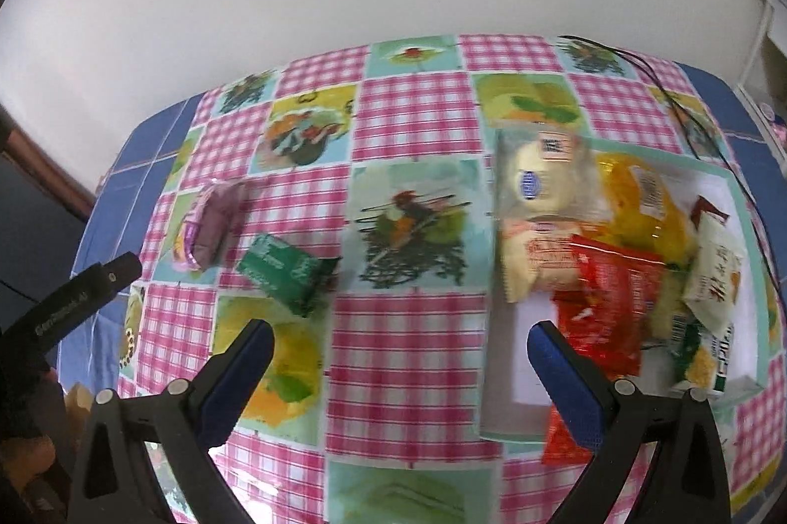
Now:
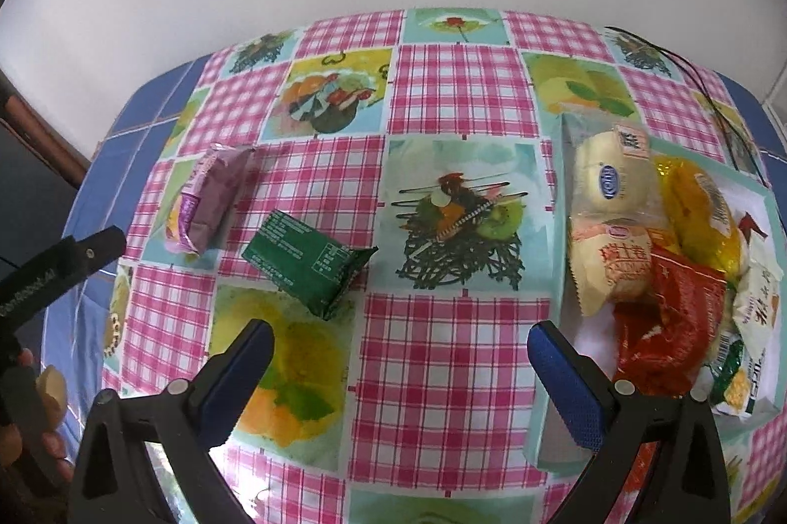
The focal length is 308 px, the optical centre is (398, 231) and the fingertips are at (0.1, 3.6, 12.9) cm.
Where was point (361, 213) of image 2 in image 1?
[331, 230]
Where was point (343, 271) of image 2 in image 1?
[316, 277]
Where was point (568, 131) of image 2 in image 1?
[503, 144]
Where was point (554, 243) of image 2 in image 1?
[492, 242]
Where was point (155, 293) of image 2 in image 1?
[165, 307]
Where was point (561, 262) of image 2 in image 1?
[493, 257]
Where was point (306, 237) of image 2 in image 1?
[286, 252]
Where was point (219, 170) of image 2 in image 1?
[215, 201]
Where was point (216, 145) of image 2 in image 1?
[213, 179]
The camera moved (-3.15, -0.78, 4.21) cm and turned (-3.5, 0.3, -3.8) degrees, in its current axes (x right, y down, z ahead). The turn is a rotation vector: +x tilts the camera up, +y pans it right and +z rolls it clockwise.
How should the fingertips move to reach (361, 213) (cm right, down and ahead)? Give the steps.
Match in image 1: (331, 230)
Lens distortion: small
Corrected for the turn = (331, 230) rotated by (3.5, -0.3, 3.8) degrees = (330, 207)
Shift in x = 330 − 361 = -31 px
Pixels from centre = 330 − 398 = -68 px
Depth = (focal length × move right − pixels from centre × move ahead) ÷ shift = (308 × (-3.15) − (-68) × 4.21) ÷ (-31) = (-970.2 − (-286.28)) ÷ (-31) = -683.92 ÷ (-31) = 22.1 cm
Right of the camera = (x − centre x) × depth ÷ focal length = (361 − 398) × 22.1 ÷ 308 = -2.7 cm
Down from the camera = (y − centre y) × depth ÷ focal length = (213 − 231) × 22.1 ÷ 308 = -1.3 cm
From the fingertips = (right, down, depth) − fingertips = (-2.7, -1.3, 22.1) − (0.1, 3.6, 12.9) = (-2.8, -4.9, 9.2) cm
Between the fingers? no
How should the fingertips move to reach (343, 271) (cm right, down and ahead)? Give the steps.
Match in image 1: (316, 277)
Lens distortion: too large to triangulate
Depth ≈ 17.5 cm
Right of the camera = (x − centre x) × depth ÷ focal length = (343 − 398) × 17.5 ÷ 308 = -3.1 cm
Down from the camera = (y − centre y) × depth ÷ focal length = (271 − 231) × 17.5 ÷ 308 = 2.3 cm
From the fingertips = (right, down, depth) − fingertips = (-3.1, 2.3, 17.5) − (0.1, 3.6, 12.9) = (-3.2, -1.3, 4.6) cm
Between the fingers? no
